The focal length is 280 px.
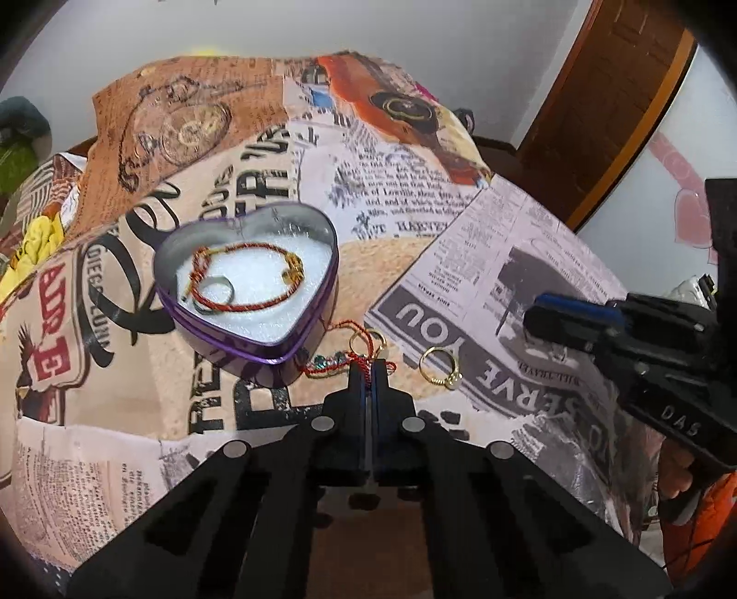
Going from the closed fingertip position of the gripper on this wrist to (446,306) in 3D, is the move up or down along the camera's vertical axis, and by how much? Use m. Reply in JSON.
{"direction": "up", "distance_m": 0.029}

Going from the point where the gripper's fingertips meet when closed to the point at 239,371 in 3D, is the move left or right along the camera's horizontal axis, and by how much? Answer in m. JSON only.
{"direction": "left", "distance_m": 0.057}

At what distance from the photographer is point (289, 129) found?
0.908 feet

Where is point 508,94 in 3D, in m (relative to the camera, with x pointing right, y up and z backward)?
(0.933, 1.353, -1.363)

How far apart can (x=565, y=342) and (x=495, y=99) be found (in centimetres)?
199.2

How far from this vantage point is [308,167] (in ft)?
0.71

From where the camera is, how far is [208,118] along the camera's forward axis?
342 mm

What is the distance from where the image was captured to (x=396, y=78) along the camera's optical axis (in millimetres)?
515

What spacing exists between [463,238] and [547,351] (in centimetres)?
10.8

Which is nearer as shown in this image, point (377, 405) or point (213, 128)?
point (377, 405)

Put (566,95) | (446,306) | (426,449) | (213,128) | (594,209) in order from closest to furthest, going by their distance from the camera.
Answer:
(426,449) < (446,306) < (213,128) < (594,209) < (566,95)

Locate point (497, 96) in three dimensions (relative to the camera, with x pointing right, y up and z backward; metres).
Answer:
(0.844, 1.318, -1.374)

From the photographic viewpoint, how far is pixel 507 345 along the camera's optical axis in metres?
0.16

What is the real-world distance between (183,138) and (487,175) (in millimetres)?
449

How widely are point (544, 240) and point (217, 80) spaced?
1.874ft

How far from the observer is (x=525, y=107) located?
1.47m

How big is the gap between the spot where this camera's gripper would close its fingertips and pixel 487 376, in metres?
0.07

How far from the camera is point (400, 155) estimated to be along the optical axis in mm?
259

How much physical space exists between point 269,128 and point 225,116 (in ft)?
0.52

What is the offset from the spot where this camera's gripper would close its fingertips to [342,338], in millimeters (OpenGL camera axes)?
(-14, 13, -16)

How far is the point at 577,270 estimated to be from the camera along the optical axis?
0.21 metres

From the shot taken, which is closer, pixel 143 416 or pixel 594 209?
pixel 143 416

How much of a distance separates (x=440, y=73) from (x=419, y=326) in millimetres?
1663

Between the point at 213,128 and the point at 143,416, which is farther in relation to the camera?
the point at 213,128

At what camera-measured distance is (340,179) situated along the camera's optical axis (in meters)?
0.23

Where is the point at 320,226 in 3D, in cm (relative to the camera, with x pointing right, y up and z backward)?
(-2.8, 4.0, -15.5)

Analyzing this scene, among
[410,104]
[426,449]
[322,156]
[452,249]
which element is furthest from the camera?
[410,104]
